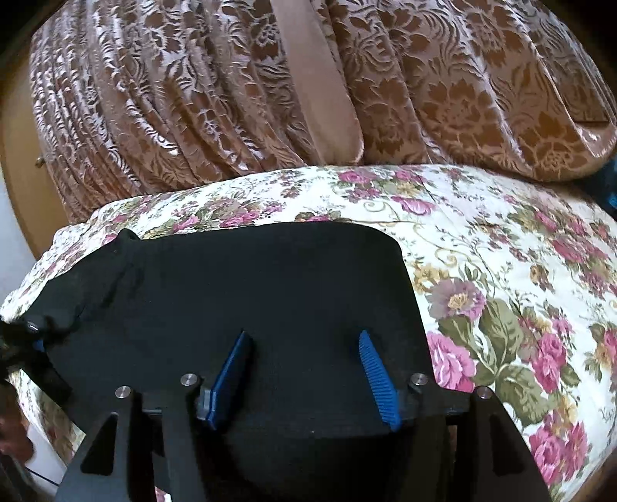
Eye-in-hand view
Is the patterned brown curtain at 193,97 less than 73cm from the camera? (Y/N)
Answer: Y
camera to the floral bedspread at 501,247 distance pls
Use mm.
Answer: Close to 203mm.
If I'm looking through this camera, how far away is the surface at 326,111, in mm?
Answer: It's roughly 389mm from the lens.
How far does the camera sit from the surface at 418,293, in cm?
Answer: Approximately 17.7cm.
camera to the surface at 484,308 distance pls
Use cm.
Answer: I'd estimate 14.8cm.
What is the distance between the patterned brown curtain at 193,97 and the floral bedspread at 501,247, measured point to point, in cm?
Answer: 64.1cm or so.
